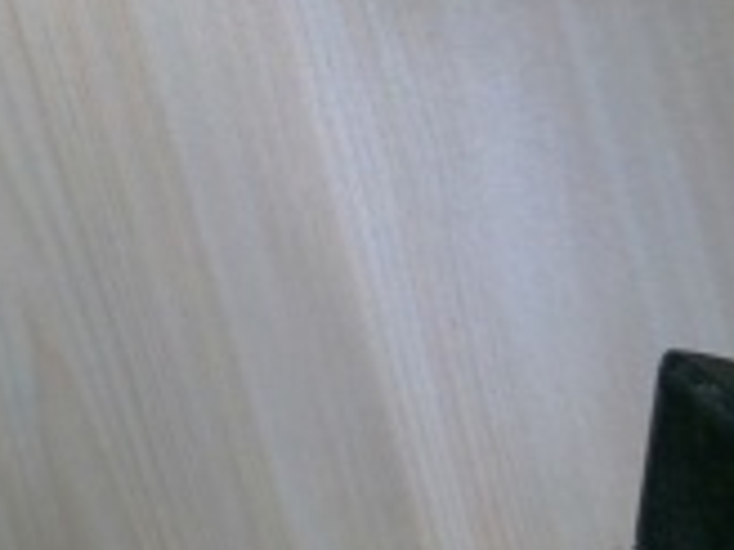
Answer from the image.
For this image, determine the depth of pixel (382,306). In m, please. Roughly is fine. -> 0.21 m.
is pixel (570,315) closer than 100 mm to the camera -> Nope.
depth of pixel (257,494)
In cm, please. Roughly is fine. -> 21 cm.
